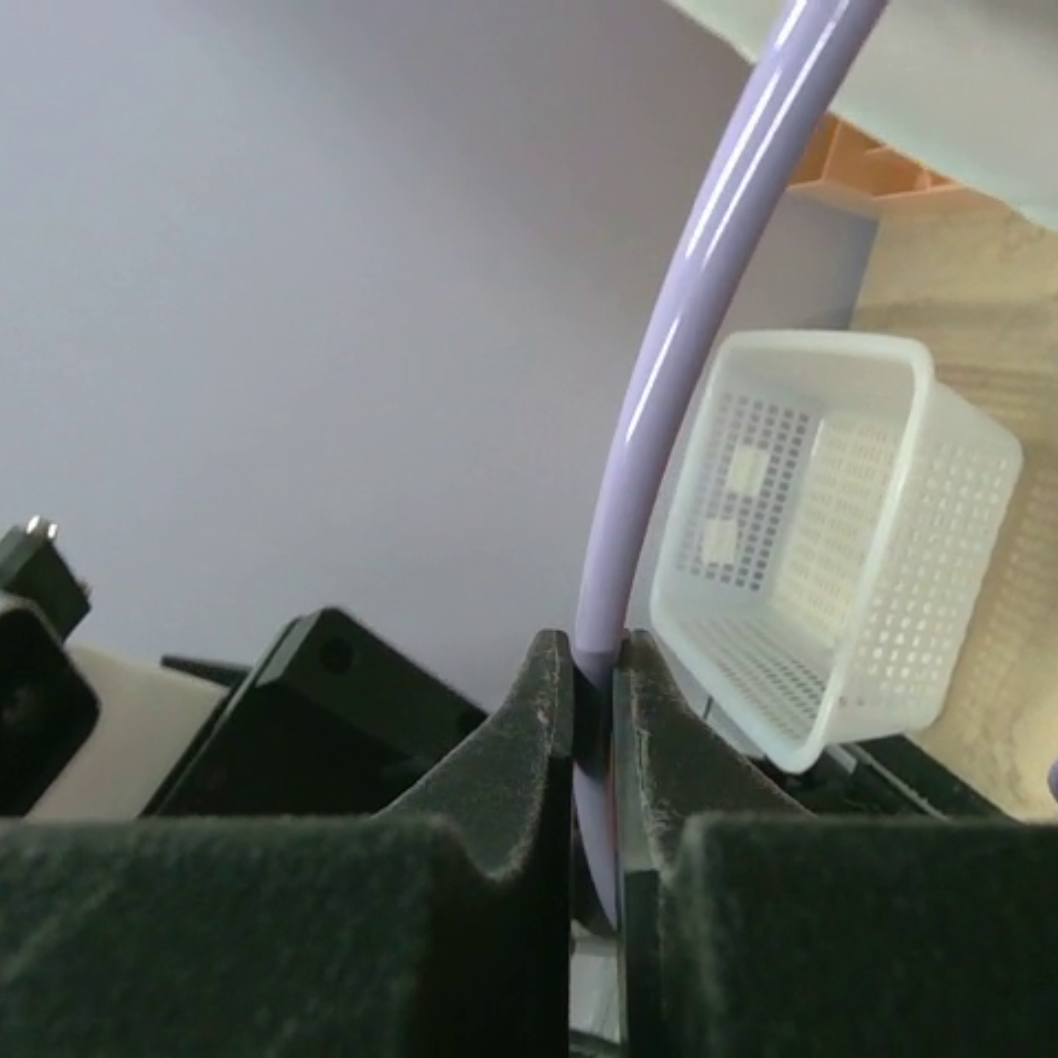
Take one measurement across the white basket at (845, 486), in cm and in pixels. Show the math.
Actual span ≈ 26.7 cm
Edges: (758, 744), (891, 338)
Apparent span = √((891 − 758)² + (744 − 338)²) = 427 px
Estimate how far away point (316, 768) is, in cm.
19.2
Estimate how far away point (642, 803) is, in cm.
8.0
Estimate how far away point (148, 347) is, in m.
0.767
